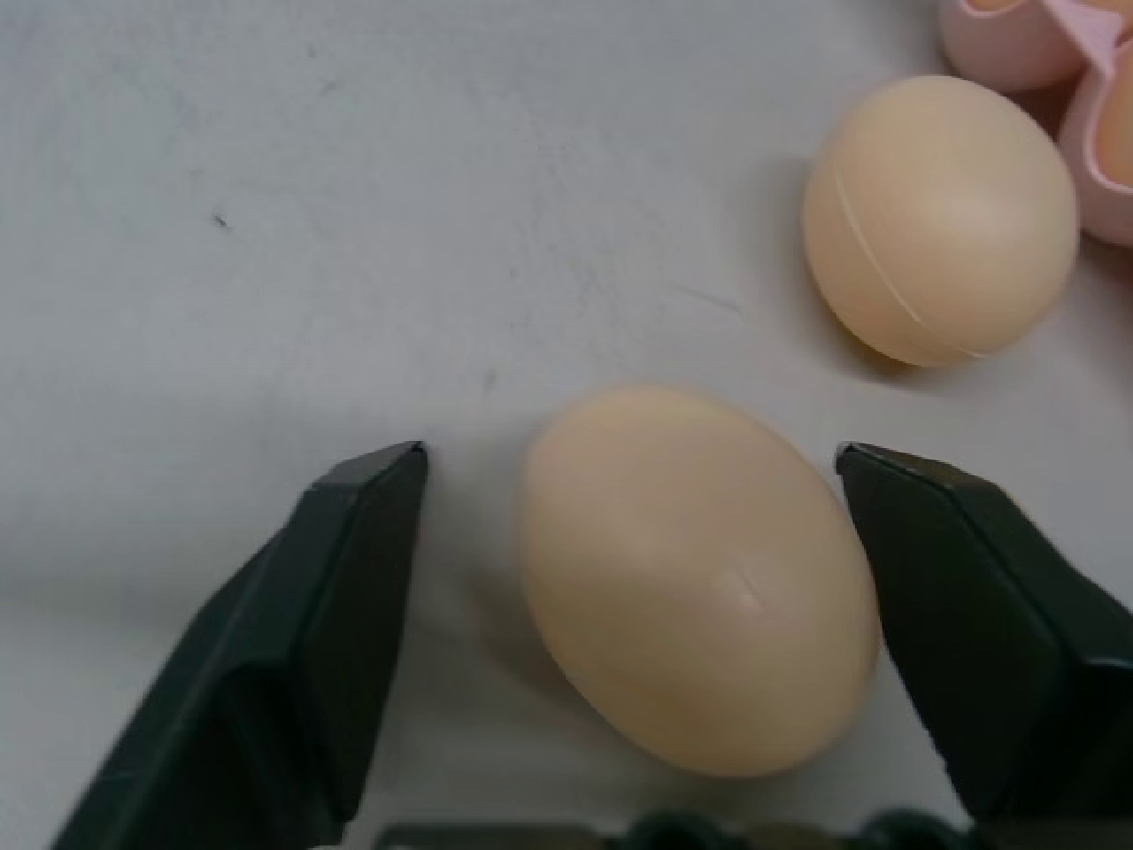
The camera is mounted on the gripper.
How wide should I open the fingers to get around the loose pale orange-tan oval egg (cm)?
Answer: roughly 5cm
